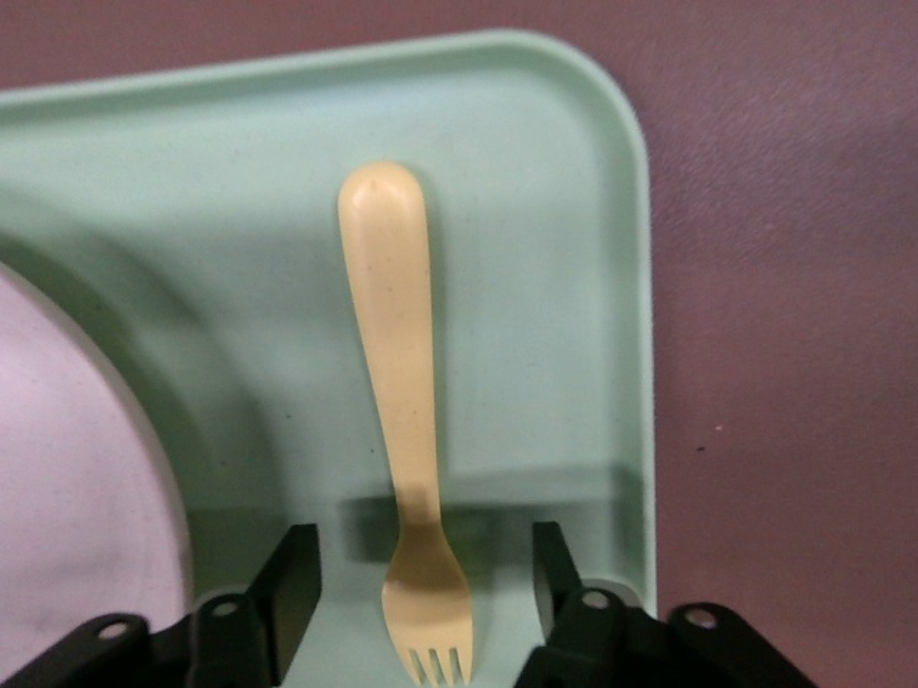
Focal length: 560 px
**What is the vertical displacement of the tray at (574, 215) from the gripper axis in the gripper's own frame?
Options: down by 0.095 m | up by 0.095 m**
up by 0.095 m

**How far should the hand move laterally to line up with the tray at (574, 215)?
Options: left by 0.039 m | right by 0.039 m**
right by 0.039 m

**Work out how far left or right the fork at (403, 430) is from the claw.**
left by 0.005 m

**Gripper-frame vertical error to the fork at (403, 430)?
Options: down by 0.039 m | up by 0.039 m**
up by 0.039 m

